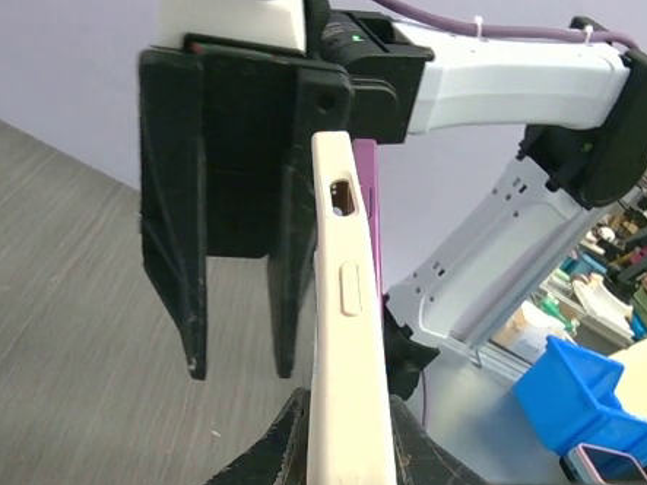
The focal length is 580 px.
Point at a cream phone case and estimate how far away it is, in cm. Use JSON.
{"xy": [352, 465], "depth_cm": 8.3}
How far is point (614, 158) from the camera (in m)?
0.453
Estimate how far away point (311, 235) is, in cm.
24.1
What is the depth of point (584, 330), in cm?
144.7
